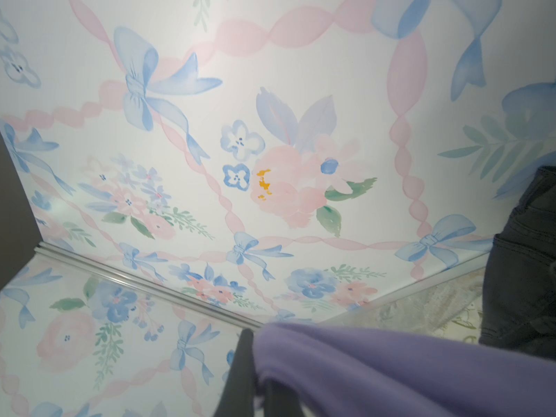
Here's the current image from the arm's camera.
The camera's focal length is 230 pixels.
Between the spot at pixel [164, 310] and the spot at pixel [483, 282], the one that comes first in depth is the spot at pixel [483, 282].
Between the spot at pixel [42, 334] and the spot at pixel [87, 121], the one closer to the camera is the spot at pixel [87, 121].
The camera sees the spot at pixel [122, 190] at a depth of 51 cm.
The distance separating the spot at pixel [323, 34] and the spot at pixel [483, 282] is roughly 40 cm.
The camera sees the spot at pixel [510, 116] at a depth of 31 cm.
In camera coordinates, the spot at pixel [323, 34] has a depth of 27 cm.
